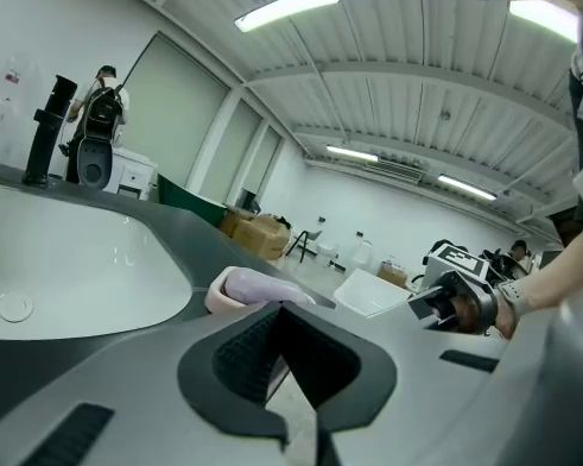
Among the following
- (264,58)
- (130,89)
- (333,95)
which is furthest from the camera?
(333,95)

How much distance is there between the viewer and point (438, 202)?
12.704ft

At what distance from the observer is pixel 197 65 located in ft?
6.426

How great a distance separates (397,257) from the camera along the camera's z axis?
4271 millimetres

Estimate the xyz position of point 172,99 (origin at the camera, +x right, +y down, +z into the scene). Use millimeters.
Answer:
(-1818, -2039, 1973)

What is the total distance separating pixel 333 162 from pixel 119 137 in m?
4.913

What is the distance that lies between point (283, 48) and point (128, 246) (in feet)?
9.912

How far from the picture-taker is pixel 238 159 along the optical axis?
140.43 inches

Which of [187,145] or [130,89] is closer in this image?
[130,89]

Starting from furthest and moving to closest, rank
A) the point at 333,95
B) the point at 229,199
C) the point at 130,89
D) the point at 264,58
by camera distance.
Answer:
1. the point at 229,199
2. the point at 333,95
3. the point at 264,58
4. the point at 130,89

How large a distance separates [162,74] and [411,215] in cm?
587.7

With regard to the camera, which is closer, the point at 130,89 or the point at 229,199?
the point at 130,89

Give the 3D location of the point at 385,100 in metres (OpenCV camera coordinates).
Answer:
(1.478, -1.971, 2.162)

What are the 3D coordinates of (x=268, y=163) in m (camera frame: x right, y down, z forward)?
(-0.571, -1.789, 4.369)

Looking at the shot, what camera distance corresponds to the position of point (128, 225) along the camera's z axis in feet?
0.824

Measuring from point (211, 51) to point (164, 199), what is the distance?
7.959ft

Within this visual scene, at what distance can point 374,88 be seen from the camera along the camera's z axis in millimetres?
2007

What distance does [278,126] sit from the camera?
12.722ft

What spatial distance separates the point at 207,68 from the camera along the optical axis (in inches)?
82.47

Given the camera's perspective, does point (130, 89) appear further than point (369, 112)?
No

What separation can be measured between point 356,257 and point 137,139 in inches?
202.09

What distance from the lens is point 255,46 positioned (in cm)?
180.9

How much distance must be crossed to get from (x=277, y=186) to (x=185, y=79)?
323.7 cm
